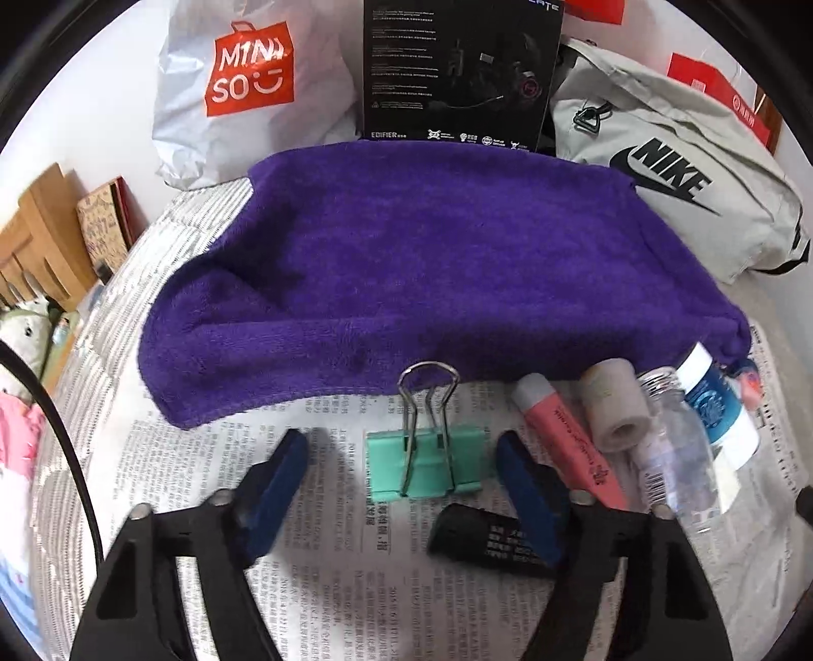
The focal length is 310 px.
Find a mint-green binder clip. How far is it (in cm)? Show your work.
Position in the image: (410, 462)
Endpoints: (367, 434), (470, 425)
Apparent size = √((470 − 367)² + (434 − 425)²) = 103 px
Physical size ≈ 3.7 cm
Distance = focal length × physical size / apparent size = 310 × 3.7 / 103 = 11.1 cm
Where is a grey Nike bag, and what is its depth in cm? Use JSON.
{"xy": [599, 120], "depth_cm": 22.9}
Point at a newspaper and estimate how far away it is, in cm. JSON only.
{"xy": [348, 581], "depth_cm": 8.9}
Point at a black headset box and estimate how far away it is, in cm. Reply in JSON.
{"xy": [427, 92], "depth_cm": 25.0}
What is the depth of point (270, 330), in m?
0.10
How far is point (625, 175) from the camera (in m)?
0.22
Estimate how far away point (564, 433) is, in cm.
11.2
